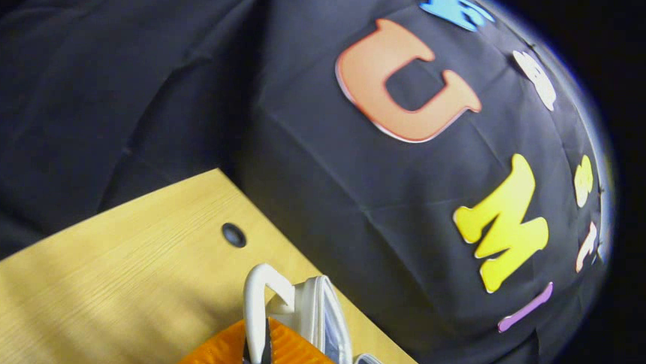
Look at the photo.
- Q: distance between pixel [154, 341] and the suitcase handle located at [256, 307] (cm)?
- approx. 14.4 cm
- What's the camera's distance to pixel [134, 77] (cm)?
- approx. 31.9 cm
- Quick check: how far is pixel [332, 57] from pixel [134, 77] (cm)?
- approx. 39.1 cm
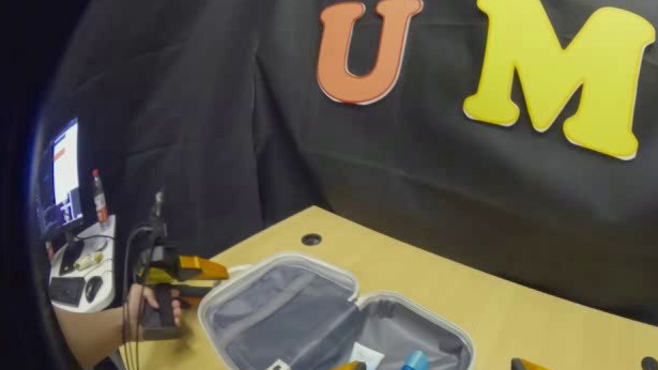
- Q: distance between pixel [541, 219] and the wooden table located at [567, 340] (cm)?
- approx. 29.7 cm
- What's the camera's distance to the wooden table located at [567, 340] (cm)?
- approx. 44.9 cm
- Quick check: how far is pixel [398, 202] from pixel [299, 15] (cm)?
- approx. 79.1 cm
